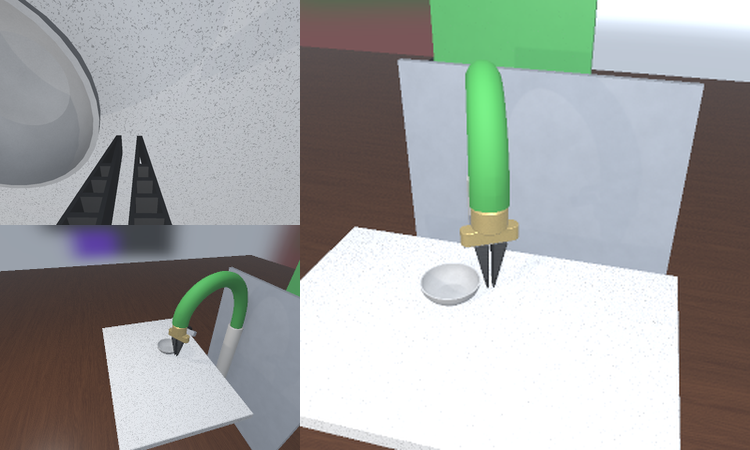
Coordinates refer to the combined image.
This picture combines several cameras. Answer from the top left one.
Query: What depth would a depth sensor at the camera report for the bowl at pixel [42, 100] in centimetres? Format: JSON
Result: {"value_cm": 12.7}
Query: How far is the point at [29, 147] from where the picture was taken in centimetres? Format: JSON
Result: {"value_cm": 13.5}
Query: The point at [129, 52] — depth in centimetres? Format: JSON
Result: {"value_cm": 11.4}
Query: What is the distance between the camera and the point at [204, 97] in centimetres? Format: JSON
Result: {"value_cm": 12.9}
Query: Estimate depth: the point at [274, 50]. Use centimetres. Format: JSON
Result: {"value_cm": 11.3}
